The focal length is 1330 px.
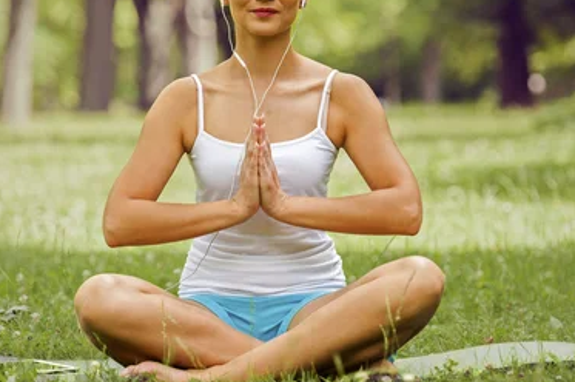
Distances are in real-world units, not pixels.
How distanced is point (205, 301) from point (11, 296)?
2148 millimetres

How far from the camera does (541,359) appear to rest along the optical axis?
188 inches

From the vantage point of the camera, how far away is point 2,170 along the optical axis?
50.1 ft

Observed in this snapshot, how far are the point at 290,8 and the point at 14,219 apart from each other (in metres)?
5.72

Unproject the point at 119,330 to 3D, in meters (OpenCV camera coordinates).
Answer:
(-0.60, 0.50, 4.77)

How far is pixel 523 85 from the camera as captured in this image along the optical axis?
34.2 meters

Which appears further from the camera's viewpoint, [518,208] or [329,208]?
[518,208]

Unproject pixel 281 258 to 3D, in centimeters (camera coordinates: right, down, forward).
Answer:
(-2, 25, 496)

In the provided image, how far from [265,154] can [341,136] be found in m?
0.46

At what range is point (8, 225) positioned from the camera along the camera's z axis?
974 cm

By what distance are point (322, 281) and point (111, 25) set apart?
27.6 meters

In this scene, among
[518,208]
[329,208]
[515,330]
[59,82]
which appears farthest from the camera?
[59,82]

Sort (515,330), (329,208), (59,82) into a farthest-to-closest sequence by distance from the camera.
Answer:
1. (59,82)
2. (515,330)
3. (329,208)

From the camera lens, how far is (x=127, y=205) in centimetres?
481

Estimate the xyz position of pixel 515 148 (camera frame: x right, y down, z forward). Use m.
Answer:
(2.94, -0.55, 17.28)

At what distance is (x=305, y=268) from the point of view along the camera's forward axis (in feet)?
16.3

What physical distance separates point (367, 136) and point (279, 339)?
847 millimetres

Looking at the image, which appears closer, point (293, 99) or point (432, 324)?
point (293, 99)

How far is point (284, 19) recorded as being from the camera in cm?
493

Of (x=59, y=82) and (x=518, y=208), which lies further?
(x=59, y=82)

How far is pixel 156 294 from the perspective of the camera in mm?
4806

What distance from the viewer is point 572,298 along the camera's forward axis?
6.66 m

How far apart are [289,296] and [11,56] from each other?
23.4m
